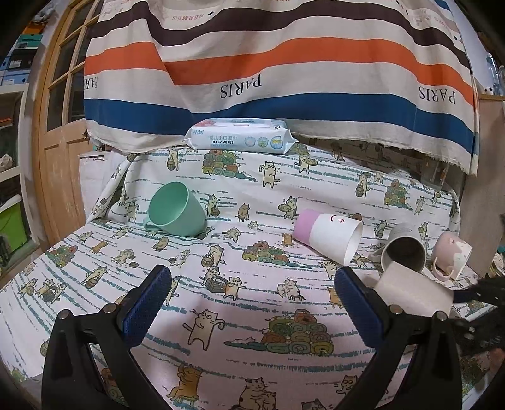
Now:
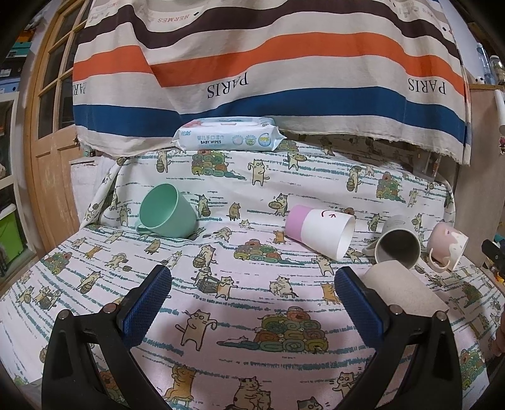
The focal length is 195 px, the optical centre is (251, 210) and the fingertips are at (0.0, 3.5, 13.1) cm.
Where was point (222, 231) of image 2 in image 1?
[231, 232]
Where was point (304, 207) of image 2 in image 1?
[313, 211]
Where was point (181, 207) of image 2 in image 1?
[191, 206]
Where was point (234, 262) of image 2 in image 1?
[242, 263]
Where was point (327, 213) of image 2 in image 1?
[336, 217]
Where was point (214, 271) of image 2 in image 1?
[222, 271]
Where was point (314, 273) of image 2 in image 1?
[321, 277]
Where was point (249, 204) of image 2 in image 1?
[258, 206]
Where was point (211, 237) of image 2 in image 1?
[220, 237]
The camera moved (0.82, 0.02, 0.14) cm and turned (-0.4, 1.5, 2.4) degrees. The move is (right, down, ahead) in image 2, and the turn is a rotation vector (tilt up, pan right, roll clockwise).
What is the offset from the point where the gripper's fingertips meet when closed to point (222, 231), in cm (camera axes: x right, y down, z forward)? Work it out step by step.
Same point in image 1: (231, 232)
Lens distortion: small
With the camera's turn undone = (231, 232) rotated by (0.4, -1.5, -2.4) degrees = (227, 232)
Parallax in x = 227 - 222 = 5 px, too small to triangulate
Depth by eye ≈ 35.8 cm
Right of the camera = (x - centre x) × depth / focal length = (222 - 251) × 35.8 / 195 = -5.3 cm
Down from the camera = (y - centre y) × depth / focal length = (231 - 210) × 35.8 / 195 = 3.9 cm
From the fingertips = (right, down, depth) - fingertips = (-5.3, 3.9, 35.8) - (0.0, 3.5, 13.1) = (-5.3, 0.4, 22.7) cm
Between the fingers? no
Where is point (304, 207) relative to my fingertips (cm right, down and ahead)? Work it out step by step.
Same point in image 1: (313, 211)
Lens distortion: small
With the camera's turn undone = (313, 211) rotated by (0.4, -1.5, -2.4) degrees = (307, 207)
Parallax in x = 307 - 304 = 3 px, too small to triangulate
Depth by eye ≈ 33.7 cm
Right of the camera ≈ 9.5 cm
Down from the camera ≈ -0.6 cm
From the fingertips = (right, down, depth) - fingertips = (9.5, -0.6, 33.7) - (0.0, 3.5, 13.1) = (9.5, -4.1, 20.6) cm
Between the fingers? no
